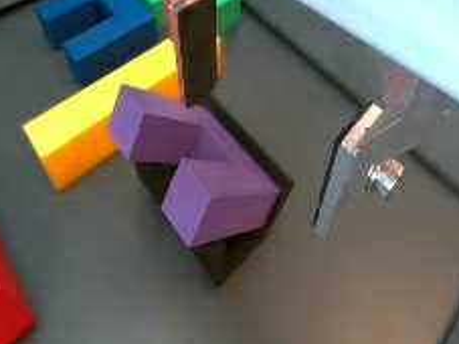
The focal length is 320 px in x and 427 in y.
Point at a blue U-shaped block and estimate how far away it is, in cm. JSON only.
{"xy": [100, 27], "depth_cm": 35.3}
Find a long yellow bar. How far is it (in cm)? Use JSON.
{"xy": [69, 138], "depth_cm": 27.4}
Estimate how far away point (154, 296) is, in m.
0.26
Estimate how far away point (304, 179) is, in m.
0.32
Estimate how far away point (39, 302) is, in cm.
24.9
